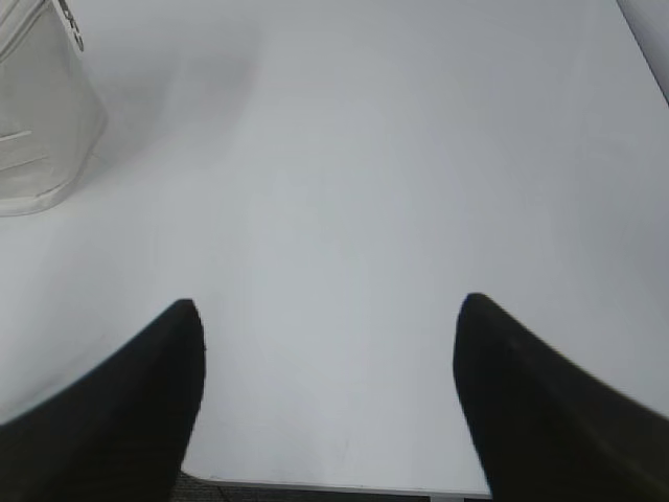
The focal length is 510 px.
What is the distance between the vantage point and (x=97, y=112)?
0.463 m

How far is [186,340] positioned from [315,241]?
301 mm

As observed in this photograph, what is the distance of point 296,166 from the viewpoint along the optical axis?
44.9cm

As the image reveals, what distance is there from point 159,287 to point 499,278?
25.4cm

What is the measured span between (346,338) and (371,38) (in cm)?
33.7

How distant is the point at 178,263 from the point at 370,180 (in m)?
0.171

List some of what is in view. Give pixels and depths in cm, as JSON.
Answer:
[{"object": "bag", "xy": [37, 116], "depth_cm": 37.4}]

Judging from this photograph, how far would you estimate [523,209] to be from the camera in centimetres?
41.6

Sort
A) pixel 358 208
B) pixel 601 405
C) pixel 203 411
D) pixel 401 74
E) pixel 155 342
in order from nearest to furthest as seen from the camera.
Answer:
pixel 601 405 < pixel 155 342 < pixel 203 411 < pixel 358 208 < pixel 401 74

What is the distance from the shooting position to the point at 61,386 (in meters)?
0.348

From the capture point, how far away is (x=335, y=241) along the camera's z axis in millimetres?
405

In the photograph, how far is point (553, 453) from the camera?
0.244 ft

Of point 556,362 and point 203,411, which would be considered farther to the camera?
point 203,411

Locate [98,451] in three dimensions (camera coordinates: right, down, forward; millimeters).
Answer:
(-32, 30, 70)

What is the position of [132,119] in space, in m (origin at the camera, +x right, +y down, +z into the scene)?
(-0.193, -0.106, 0.487)

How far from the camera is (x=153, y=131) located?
47.8 cm

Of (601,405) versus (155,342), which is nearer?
(601,405)

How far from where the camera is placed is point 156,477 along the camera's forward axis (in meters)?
0.092
